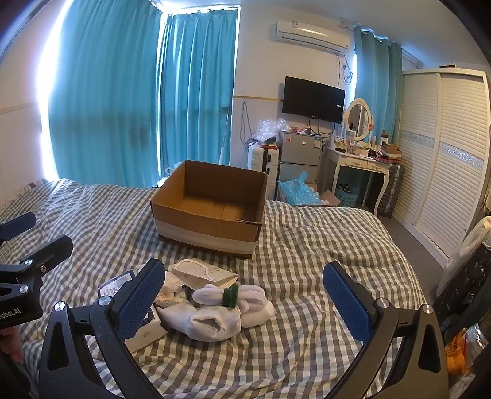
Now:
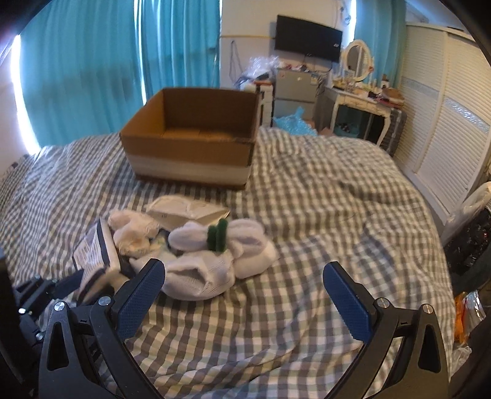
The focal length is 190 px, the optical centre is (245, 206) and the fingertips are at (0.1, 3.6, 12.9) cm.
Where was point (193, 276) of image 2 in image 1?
[211, 324]
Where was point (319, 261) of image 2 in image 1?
[308, 316]
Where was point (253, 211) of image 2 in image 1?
[257, 276]
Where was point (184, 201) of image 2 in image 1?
[202, 265]
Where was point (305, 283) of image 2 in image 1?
[295, 332]
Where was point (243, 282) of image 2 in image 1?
[247, 331]
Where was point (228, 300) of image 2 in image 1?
[234, 343]
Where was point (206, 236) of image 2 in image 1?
[222, 296]
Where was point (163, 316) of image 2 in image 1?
[182, 352]
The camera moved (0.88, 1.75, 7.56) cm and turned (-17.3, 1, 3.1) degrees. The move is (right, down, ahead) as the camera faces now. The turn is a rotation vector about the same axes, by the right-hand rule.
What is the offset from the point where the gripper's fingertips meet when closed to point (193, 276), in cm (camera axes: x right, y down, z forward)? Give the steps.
Same point in image 1: (211, 324)
Lens distortion: large, but it mostly cancels out here
Without the rotation = (211, 324) rotated by (17.3, -1, -3.1) degrees = (216, 257)
Parallax in x = 216 - 193 = 23 px
Pixels from centre = 216 - 245 = -29 px
Depth = (focal length · move right - pixels from centre · move ahead) / parallax = (190 · 0.88 - (-29) · 7.56) / 23 = (167.2 - (-219.24)) / 23 = 386.44 / 23 = 16.8 cm
Right of the camera ≈ -5.0 cm
Down from the camera ≈ 6.7 cm
Offset = (right, down, depth) - fingertips = (-5.0, 6.7, 16.8) - (0.1, 3.6, 12.9) = (-5.1, 3.1, 3.9) cm
Would the fingertips close on that exact spot? no
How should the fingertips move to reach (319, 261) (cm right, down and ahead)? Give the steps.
Same point in image 1: (308, 316)
Lens distortion: too large to triangulate
Depth ≈ 21.6 cm
Right of the camera ≈ 9.2 cm
Down from the camera ≈ 6.8 cm
Offset = (right, down, depth) - fingertips = (9.2, 6.8, 21.6) - (0.1, 3.6, 12.9) = (9.1, 3.2, 8.7) cm
Would the fingertips close on that exact spot? no
